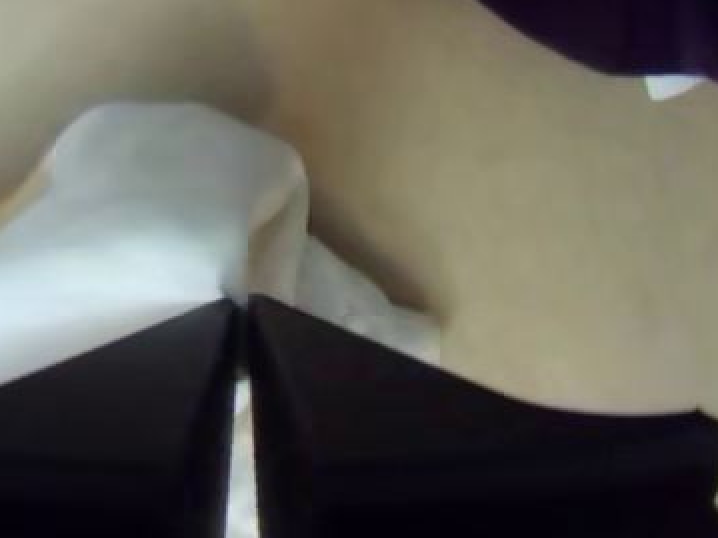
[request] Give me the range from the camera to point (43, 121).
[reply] 179 millimeters
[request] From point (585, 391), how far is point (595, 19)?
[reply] 127 millimeters
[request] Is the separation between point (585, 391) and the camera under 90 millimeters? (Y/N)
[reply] N
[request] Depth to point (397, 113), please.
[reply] 181 millimeters
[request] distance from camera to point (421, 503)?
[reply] 42 millimeters
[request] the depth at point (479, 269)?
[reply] 199 millimeters
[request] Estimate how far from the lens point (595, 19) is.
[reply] 132 millimeters
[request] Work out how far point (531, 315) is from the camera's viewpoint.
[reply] 205 millimeters
